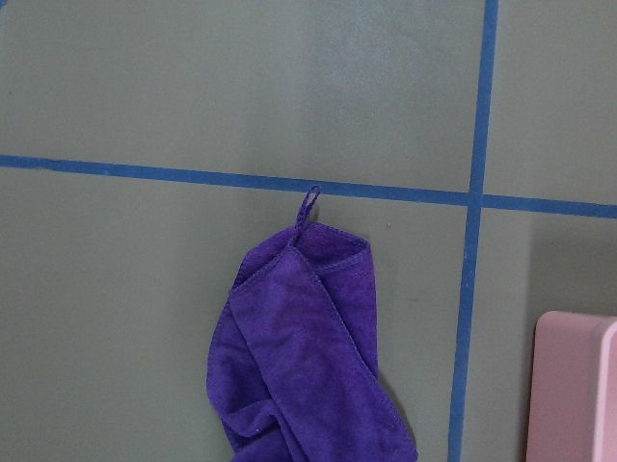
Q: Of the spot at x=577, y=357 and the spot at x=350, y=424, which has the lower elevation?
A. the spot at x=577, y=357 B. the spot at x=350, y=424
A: B
